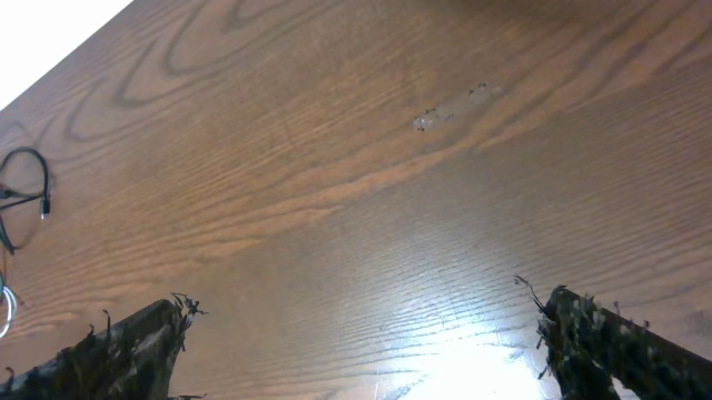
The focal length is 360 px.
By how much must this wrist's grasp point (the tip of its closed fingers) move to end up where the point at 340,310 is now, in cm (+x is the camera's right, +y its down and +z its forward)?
(-1.2, 8.3, 28.4)

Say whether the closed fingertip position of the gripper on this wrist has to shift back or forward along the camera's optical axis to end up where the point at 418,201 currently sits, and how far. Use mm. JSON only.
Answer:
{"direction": "forward", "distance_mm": 250}

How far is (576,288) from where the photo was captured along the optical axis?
0.30 meters

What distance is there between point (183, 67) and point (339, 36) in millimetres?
205

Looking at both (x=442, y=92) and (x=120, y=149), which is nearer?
(x=442, y=92)

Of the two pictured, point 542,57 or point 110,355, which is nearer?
point 110,355

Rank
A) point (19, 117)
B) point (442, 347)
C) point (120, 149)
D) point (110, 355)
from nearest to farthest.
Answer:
point (110, 355) < point (442, 347) < point (120, 149) < point (19, 117)

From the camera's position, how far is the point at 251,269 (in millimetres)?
414

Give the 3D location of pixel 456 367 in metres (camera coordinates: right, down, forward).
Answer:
(0.098, 0.160, 0.341)

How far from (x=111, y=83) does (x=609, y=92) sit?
56.5 cm

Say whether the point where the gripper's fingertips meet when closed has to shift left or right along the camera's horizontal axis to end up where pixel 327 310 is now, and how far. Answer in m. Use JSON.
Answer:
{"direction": "left", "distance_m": 0.027}

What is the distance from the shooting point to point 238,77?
0.41 meters

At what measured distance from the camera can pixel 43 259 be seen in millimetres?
543

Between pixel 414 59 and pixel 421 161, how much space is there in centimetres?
9.7

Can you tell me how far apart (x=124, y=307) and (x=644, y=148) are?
61.0cm

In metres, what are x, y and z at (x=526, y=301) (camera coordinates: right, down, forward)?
(0.153, 0.091, 0.317)

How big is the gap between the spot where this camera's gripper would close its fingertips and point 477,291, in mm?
267

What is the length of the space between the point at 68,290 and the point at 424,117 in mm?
563

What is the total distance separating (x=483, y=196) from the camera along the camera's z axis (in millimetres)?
325

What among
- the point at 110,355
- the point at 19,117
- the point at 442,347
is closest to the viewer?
the point at 110,355

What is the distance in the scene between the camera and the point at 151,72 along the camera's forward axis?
45.2 cm

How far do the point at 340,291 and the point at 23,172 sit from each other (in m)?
0.54

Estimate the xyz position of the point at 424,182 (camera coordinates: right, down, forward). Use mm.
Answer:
(67, -15, 342)

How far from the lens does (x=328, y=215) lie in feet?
1.24

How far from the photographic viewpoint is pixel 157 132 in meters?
0.45

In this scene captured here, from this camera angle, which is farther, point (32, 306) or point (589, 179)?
point (32, 306)

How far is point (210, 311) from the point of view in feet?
1.44
